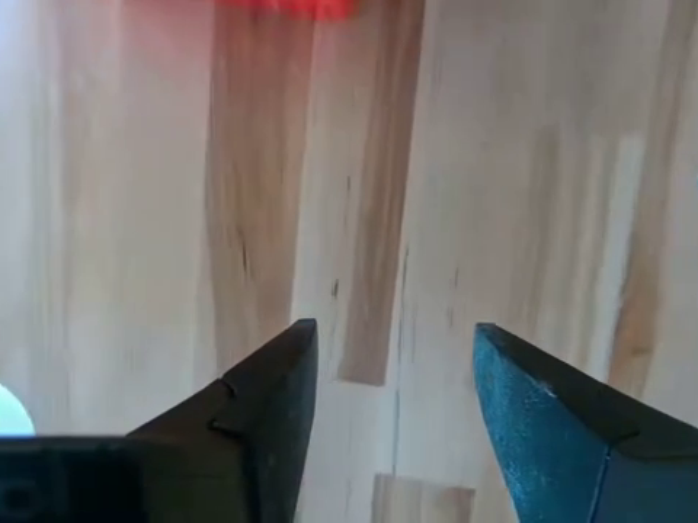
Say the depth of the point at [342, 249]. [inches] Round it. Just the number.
8
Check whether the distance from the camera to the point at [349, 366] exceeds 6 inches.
Yes.
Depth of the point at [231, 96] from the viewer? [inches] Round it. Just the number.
8
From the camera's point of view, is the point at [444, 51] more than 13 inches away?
No.
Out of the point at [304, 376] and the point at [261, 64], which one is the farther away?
point at [261, 64]
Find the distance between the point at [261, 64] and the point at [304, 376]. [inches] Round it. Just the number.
6
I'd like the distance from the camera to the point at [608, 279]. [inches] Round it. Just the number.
7
